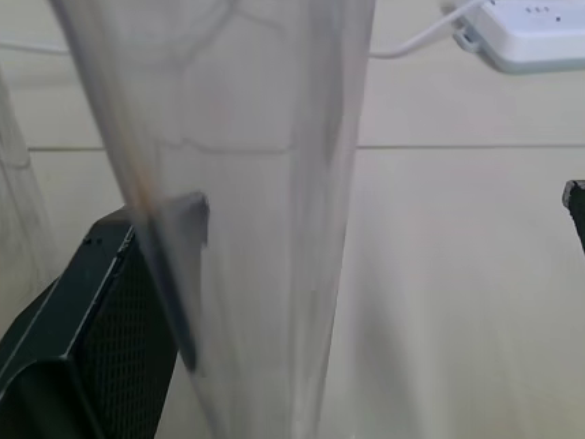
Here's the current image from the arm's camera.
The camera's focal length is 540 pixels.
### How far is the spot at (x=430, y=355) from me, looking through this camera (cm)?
18 cm

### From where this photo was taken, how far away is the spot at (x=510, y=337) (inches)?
7 in

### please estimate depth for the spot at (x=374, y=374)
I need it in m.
0.17 m

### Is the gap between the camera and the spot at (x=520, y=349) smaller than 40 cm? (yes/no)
yes

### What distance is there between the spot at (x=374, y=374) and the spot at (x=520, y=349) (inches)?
2 in

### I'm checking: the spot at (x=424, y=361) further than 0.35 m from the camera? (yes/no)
no

